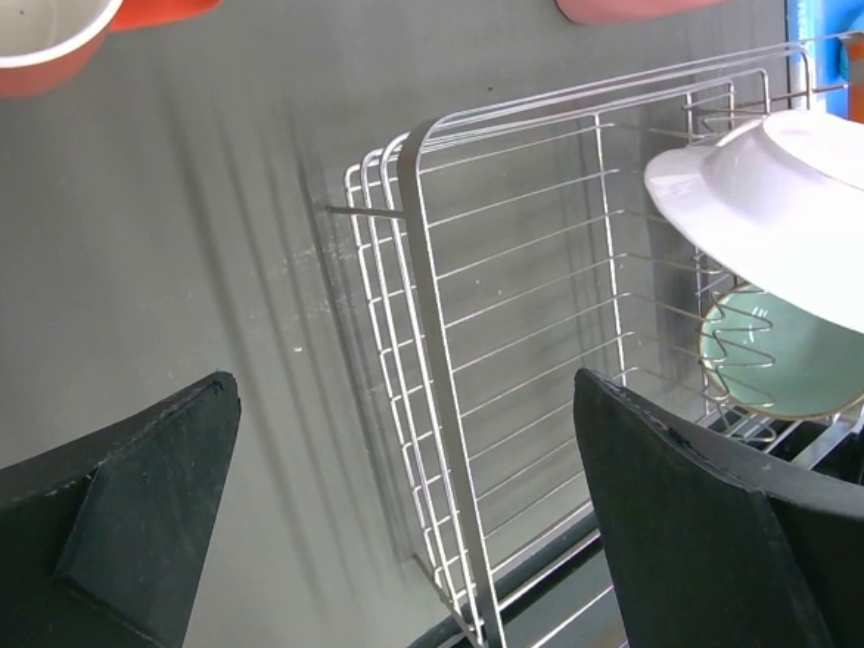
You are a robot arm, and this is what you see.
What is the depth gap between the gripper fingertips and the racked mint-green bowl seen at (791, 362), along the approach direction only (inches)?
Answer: About 6.9 in.
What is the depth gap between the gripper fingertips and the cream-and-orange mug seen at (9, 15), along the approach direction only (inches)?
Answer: About 6.1 in.
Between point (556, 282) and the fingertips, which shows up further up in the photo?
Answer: Point (556, 282).
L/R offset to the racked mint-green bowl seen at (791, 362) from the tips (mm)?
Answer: Right 299 mm.
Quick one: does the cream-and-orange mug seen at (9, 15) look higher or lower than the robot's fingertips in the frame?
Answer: Higher.
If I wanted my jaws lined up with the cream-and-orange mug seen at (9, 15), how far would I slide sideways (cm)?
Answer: Left 15.9 cm.
